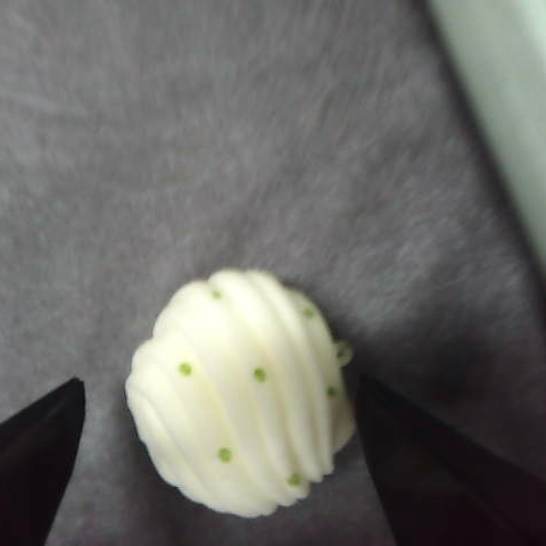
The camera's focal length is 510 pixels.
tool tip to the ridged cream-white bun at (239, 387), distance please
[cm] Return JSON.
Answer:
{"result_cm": 1.4}
